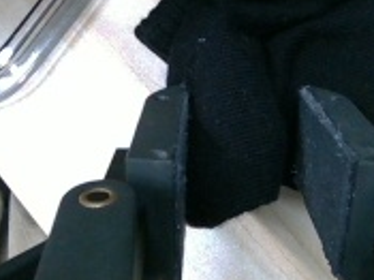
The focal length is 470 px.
Hey, which is nearer the camera, pixel 208,26 or pixel 108,90?
[A] pixel 208,26 [B] pixel 108,90
A
Tell me: pixel 285,13 or pixel 267,274, which is nearer the camera?
[A] pixel 267,274 [B] pixel 285,13
B
what is distance of the sock at 351,1 to the camera
[A] 19cm [B] 10cm
B
